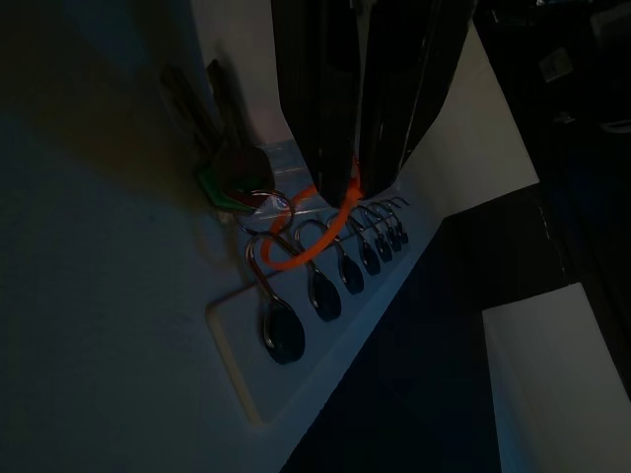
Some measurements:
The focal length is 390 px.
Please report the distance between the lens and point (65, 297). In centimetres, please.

8.0 cm

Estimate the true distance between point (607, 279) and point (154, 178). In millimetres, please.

1060 mm

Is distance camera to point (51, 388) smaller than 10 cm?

Yes

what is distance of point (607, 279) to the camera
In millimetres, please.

886 mm

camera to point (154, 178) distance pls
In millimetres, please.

108 mm

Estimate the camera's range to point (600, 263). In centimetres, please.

88.7 cm

